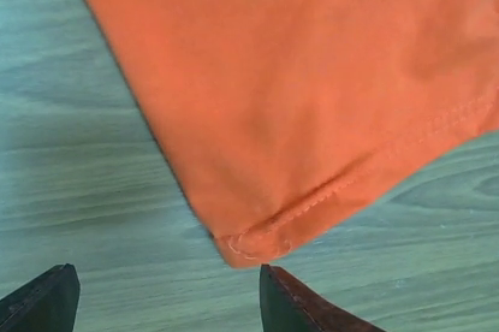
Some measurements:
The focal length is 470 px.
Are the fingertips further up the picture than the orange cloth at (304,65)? no
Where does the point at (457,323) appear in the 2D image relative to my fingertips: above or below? below
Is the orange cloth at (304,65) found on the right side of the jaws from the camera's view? yes
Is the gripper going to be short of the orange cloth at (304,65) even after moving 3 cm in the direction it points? yes
